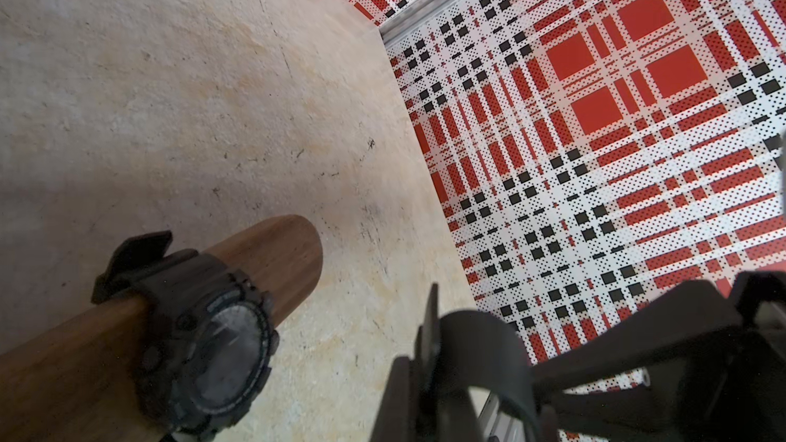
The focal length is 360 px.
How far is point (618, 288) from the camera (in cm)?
65.3
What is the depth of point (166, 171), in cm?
24.6
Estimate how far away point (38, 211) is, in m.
0.18
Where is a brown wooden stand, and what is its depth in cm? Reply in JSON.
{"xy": [37, 422], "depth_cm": 9.4}
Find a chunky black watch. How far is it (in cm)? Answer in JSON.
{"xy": [202, 374], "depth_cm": 12.4}
